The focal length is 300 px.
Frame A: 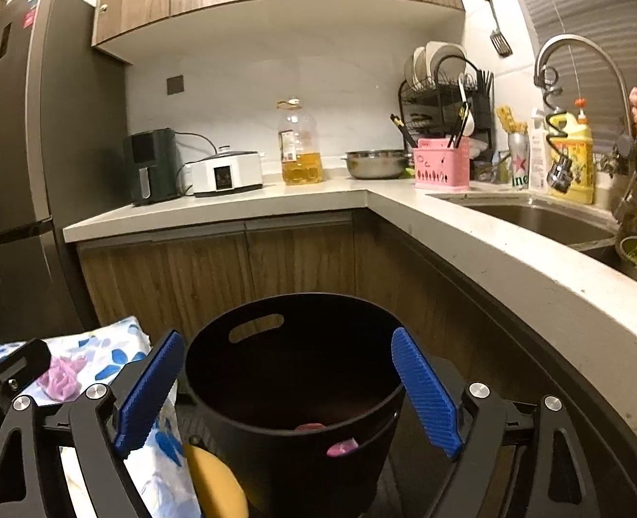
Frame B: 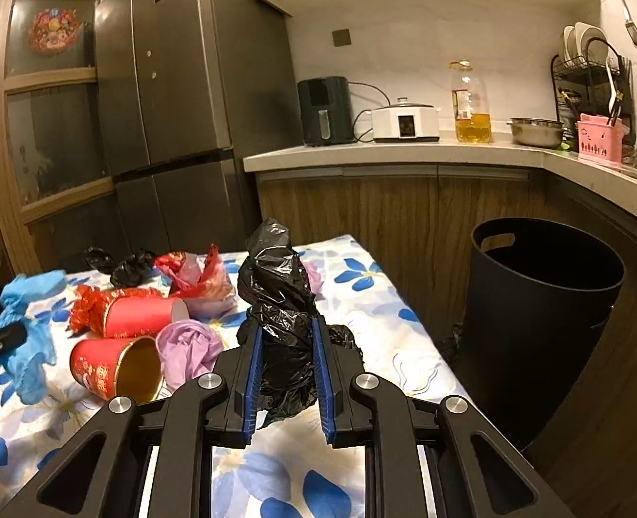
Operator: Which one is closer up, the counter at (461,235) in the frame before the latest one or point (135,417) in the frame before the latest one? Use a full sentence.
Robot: Between the counter at (461,235) in the frame before the latest one and point (135,417) in the frame before the latest one, the one that comes first in depth is point (135,417) in the frame before the latest one.
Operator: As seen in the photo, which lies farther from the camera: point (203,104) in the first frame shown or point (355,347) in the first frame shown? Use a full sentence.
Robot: Of point (203,104) in the first frame shown and point (355,347) in the first frame shown, the more remote from the camera is point (203,104) in the first frame shown.
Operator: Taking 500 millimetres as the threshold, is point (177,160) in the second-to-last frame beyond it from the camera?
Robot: yep
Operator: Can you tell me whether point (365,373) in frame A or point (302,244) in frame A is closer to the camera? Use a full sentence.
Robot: Of point (365,373) in frame A and point (302,244) in frame A, the camera is closer to point (365,373) in frame A.
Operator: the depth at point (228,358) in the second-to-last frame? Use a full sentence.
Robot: Point (228,358) in the second-to-last frame appears at a camera distance of 344 millimetres.
